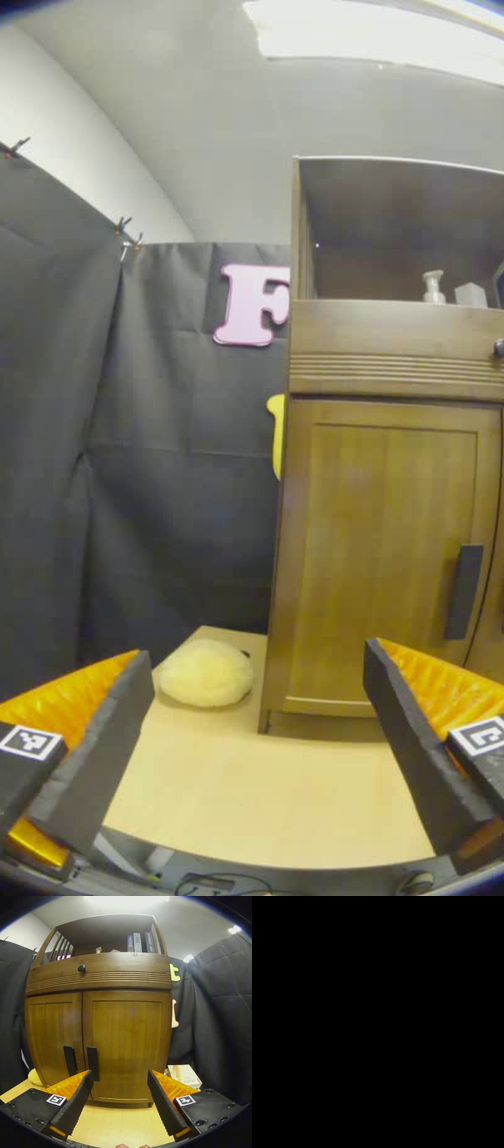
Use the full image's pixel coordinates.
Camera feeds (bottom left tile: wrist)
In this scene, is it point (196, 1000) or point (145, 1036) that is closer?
point (145, 1036)

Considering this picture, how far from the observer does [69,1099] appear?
0.218ft

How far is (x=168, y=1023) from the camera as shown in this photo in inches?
12.32

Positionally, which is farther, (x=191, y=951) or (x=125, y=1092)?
(x=191, y=951)

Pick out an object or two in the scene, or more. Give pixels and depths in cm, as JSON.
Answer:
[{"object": "knob", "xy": [81, 968], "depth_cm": 28.8}]

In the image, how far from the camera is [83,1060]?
1.104 ft

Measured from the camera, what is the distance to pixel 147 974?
0.30 meters

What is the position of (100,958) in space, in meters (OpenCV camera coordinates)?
(-0.079, -0.235, 0.301)

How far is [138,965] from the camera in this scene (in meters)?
0.30

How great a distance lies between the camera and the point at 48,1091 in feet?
0.23

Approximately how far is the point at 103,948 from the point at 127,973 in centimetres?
52.4

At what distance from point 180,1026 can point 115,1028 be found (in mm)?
818

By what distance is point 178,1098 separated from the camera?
65 mm

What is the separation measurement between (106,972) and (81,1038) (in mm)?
242

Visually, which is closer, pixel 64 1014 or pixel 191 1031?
pixel 64 1014

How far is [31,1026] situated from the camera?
325 mm

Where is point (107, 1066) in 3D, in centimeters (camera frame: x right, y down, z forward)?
(-6.2, 16.9, 34.1)

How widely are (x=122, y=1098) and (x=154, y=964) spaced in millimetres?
582
